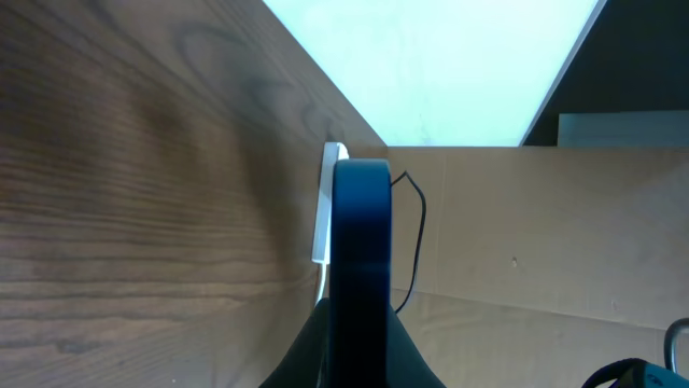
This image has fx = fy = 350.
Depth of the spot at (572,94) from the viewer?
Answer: 746 millimetres
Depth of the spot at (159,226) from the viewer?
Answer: 287 millimetres
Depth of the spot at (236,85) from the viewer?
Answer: 367 millimetres
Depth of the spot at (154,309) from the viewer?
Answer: 286 millimetres
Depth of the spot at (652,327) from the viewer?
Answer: 744 millimetres
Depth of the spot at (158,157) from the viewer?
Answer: 281 millimetres
